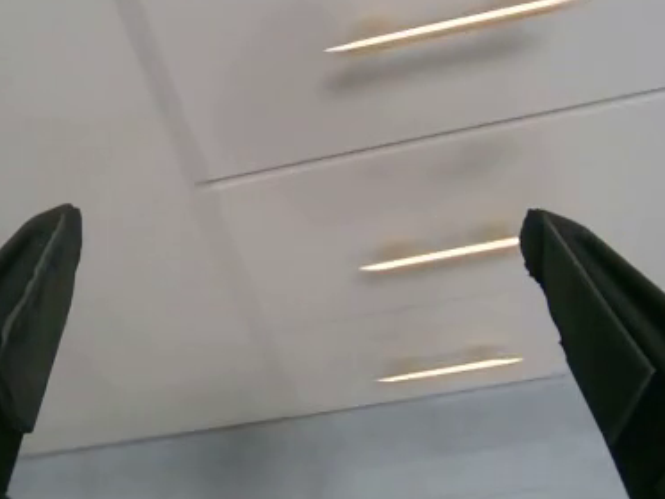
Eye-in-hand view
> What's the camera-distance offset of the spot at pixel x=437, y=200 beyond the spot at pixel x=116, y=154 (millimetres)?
91 mm.
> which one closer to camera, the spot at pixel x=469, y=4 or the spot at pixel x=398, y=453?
The spot at pixel x=469, y=4.
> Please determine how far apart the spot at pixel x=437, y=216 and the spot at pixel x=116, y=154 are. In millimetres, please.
281 mm.
